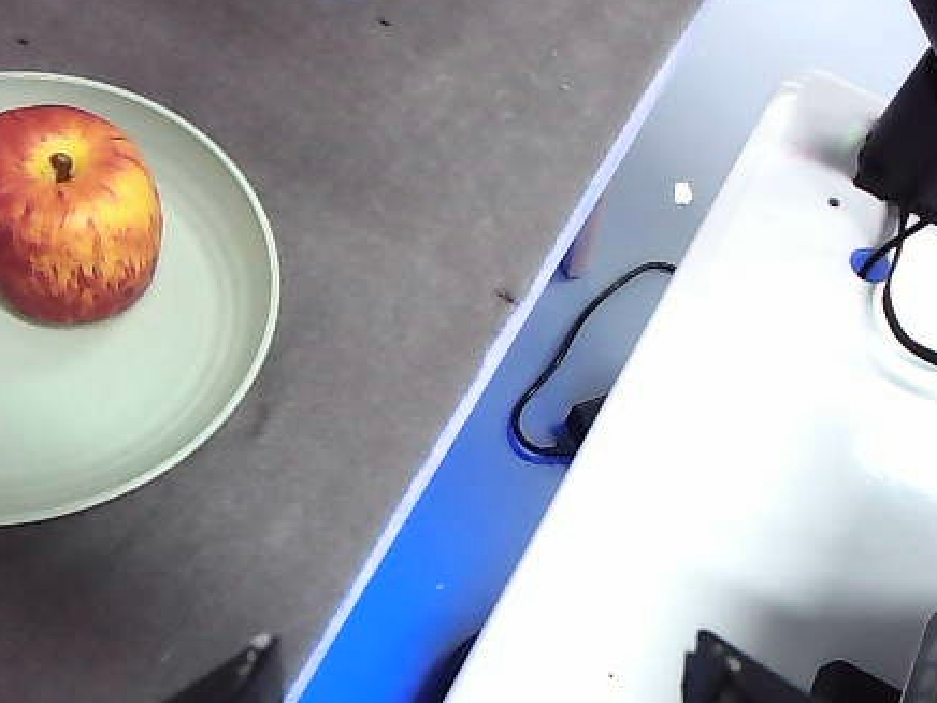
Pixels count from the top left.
Tell me the horizontal and vertical moves to align the end effector with the apple. -> Left by 15.0 cm; up by 3.6 cm.
how far is the plate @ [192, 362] away from the gripper tips -> 28.5 cm.
What's the camera depth reading for the apple? -> 34.4 cm.
